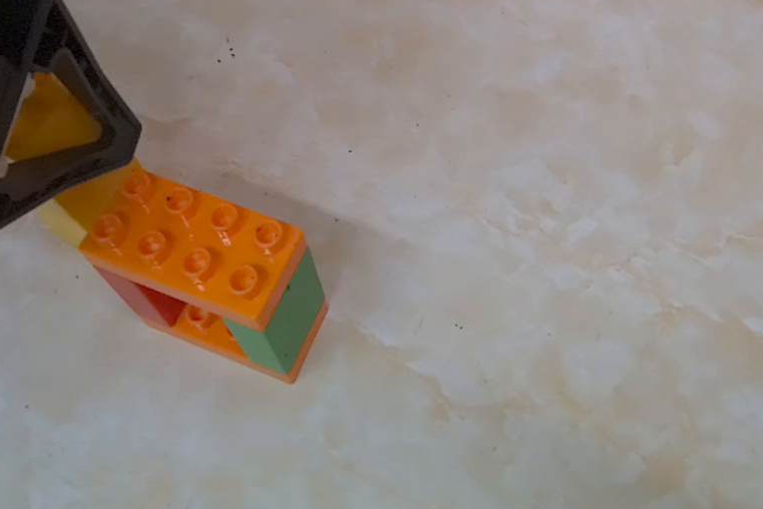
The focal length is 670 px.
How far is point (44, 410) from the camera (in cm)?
24.5
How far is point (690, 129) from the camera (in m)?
0.309
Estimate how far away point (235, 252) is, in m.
0.210
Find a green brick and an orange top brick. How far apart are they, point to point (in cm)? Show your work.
Green brick: pixel (271, 348), depth ≈ 22.2 cm
Orange top brick: pixel (172, 237), depth ≈ 21.2 cm
Offset across the image ≈ 4.5 cm
Depth offset = 22.2 − 21.2 = 1.0 cm
Straight-line distance = √(offset across the image² + depth offset²) = √(4.5² + 1.0²) = 4.6 cm
